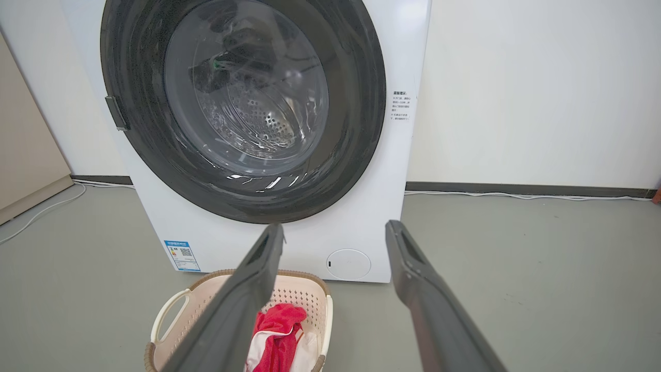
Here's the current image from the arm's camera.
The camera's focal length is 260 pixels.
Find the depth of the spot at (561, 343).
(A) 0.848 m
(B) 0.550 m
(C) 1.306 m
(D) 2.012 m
B
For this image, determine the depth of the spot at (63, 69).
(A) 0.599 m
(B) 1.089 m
B
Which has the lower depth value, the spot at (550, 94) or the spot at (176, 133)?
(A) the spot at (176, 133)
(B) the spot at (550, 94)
A
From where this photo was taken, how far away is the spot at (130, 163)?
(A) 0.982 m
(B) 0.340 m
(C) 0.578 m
C
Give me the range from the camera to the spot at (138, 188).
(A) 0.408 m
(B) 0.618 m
B
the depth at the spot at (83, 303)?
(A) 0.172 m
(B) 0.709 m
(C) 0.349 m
B
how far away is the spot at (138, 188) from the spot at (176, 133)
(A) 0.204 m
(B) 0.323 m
A
